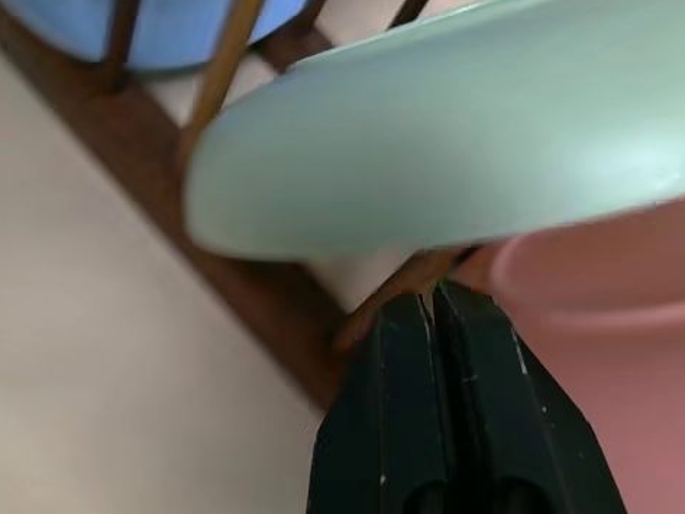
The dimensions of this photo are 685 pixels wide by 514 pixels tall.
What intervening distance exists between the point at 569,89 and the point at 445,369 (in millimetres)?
38

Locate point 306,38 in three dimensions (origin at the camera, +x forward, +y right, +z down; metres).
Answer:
(0.247, -0.015, -0.093)

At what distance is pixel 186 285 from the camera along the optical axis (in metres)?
0.196

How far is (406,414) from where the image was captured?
6.3 centimetres

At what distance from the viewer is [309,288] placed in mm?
188

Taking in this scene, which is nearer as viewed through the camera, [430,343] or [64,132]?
[430,343]

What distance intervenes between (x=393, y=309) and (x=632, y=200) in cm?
3.4

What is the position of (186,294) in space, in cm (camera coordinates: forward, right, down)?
(19.4, -5.2, 1.3)

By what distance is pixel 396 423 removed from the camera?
2.45 inches

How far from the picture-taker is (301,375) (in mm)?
184

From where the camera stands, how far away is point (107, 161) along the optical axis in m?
0.192

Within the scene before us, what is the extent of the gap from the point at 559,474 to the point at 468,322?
0.073 feet

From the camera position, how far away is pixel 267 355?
0.197m

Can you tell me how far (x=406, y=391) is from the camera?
0.066 meters

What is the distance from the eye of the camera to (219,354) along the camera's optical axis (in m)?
0.190

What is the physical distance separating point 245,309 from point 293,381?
1.20 inches

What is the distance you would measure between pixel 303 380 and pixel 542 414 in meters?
0.130

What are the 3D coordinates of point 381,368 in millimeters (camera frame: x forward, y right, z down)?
(69, 5, 14)

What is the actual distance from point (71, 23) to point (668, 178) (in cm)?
17.1
